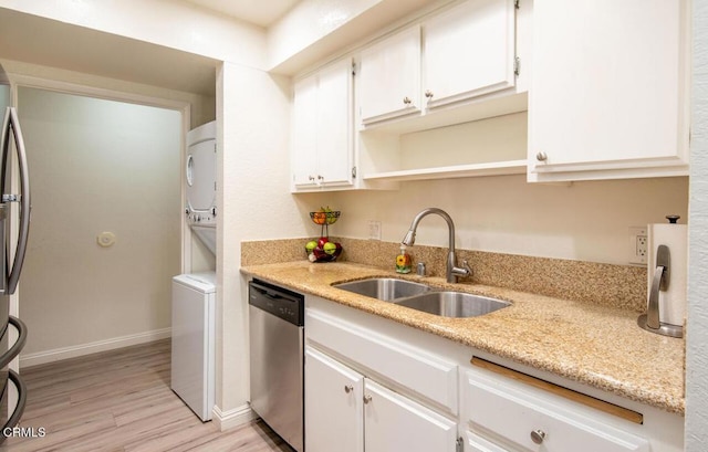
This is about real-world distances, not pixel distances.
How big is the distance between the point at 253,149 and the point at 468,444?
188 cm

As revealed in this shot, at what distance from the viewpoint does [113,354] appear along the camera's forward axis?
3.25 m

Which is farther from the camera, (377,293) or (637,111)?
(377,293)

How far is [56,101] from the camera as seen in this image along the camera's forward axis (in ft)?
10.1

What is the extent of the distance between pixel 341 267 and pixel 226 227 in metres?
0.71

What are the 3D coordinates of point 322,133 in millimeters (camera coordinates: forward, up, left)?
(2164, 535, 181)

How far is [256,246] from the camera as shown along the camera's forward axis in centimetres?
230

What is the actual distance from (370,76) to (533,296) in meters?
1.25

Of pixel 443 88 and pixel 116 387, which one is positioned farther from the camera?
pixel 116 387

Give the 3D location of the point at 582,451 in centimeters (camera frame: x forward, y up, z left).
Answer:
(82, -49, -50)

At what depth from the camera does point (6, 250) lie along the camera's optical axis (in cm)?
144

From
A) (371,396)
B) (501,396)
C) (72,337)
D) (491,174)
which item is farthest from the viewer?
(72,337)

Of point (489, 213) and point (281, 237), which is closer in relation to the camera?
point (489, 213)

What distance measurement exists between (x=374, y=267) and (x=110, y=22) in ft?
6.03

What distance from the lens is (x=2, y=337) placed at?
150cm

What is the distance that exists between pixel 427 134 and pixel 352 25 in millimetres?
632

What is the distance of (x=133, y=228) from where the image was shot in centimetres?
348

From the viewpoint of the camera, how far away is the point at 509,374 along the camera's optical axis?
94cm

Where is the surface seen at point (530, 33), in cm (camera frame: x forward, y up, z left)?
(126, 64, -59)

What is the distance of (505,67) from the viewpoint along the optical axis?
4.30 ft

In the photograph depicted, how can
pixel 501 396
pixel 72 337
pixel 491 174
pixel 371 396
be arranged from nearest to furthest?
pixel 501 396 → pixel 371 396 → pixel 491 174 → pixel 72 337

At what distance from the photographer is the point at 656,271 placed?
1005 mm

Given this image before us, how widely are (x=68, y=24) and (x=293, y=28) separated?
3.48 feet
